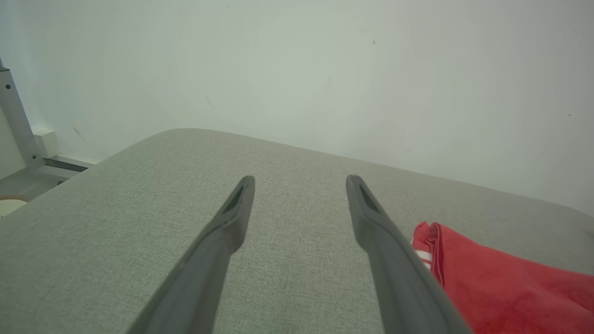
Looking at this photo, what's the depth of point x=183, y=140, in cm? I'd estimate 43.9 cm.
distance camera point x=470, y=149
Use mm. About 625 mm from the camera.
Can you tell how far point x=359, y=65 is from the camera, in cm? Around 55.3 cm.
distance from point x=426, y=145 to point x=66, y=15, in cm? I get 106.2 cm.
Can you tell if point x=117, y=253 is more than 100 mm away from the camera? yes
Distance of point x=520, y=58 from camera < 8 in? no
